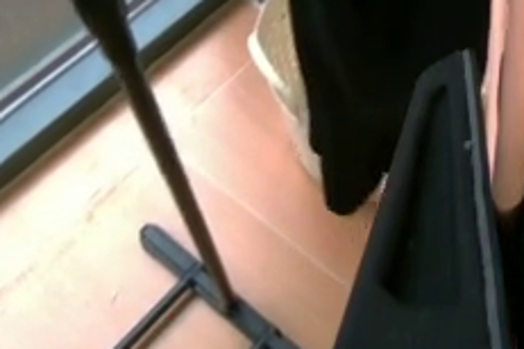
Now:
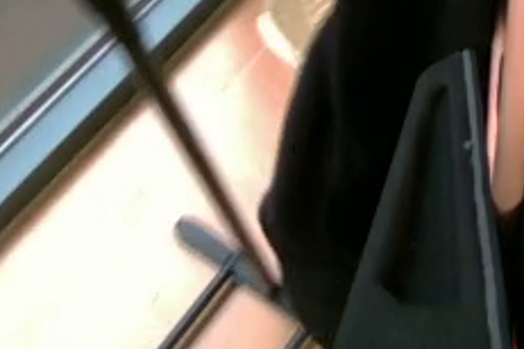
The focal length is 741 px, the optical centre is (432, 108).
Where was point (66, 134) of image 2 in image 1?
[41, 127]
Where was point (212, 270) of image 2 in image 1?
[172, 278]
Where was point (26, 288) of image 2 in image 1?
out of view
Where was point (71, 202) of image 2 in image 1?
[37, 195]
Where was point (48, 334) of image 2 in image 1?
out of view
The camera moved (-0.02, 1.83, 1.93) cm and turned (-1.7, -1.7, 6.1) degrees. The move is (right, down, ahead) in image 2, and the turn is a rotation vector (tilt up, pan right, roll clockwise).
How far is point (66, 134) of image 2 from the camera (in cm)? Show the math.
Same point in image 1: (41, 127)
Lens distortion: small
Without the rotation = (41, 127) rotated by (1.7, 1.7, -6.1) degrees = (72, 145)
Disparity in y = 145 - 134 = 11 px
Pixels from centre = 145 - 108 = 37 px
Depth = (focal length * move down - pixels from centre * move ahead) / disparity = (741 * 1.83 - 37 * 1.93) / 11 = (1356.03 - 71.41) / 11 = 1284.62 / 11 = 116.8 cm
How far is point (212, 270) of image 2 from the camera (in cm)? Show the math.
Same point in image 1: (172, 278)
Lens distortion: small
Without the rotation = (172, 278) rotated by (1.7, 1.7, -6.1) degrees = (216, 279)
Disparity in y = 279 - 270 = 9 px, too small to triangulate
Estimated depth ~ 113.4 cm
